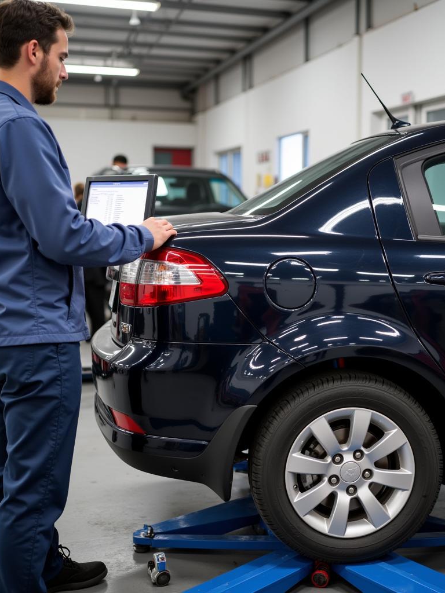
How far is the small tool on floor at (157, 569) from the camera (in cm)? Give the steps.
Edge pixels: (154, 552), (163, 586)
Actual size ≈ 11.1 cm
Size in the image = √((163 - 154)² + (586 - 552)²) = 35 px
Focal length ≈ 720 px
Depth = focal length × actual size / size in the image = 720 × 11.1 / 35 = 228.3 cm
